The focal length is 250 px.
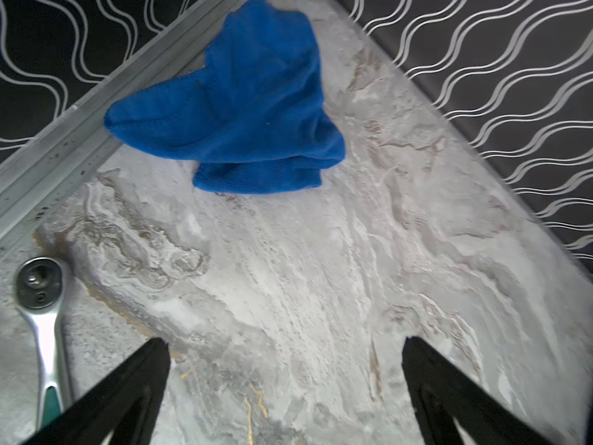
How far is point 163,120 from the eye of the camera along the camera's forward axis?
199mm

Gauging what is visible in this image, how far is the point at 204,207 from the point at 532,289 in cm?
43.2

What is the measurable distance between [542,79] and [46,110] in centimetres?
47.9

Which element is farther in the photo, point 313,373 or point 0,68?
point 313,373

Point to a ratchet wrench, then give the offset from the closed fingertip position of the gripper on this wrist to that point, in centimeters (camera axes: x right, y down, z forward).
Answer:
(42,308), offset (-15.4, 0.3, 5.4)

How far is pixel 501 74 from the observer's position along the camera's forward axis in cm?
29.7

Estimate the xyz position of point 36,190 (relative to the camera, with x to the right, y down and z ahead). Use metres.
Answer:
(-0.191, -0.022, 0.175)

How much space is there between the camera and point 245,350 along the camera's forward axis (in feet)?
0.677

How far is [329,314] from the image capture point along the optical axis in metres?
0.237

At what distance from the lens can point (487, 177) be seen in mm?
347

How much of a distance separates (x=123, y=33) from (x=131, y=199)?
13.2 cm

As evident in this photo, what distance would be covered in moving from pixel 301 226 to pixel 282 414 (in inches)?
5.84

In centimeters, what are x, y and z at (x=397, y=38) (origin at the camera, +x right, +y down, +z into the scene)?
(13.2, -22.5, 31.9)

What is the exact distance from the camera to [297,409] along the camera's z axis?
216mm

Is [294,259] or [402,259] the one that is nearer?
[294,259]

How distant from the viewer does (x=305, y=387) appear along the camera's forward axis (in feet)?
0.724

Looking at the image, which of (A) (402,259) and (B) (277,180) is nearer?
(B) (277,180)

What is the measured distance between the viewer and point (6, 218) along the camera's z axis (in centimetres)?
16.7

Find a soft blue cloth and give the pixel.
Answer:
(238,115)
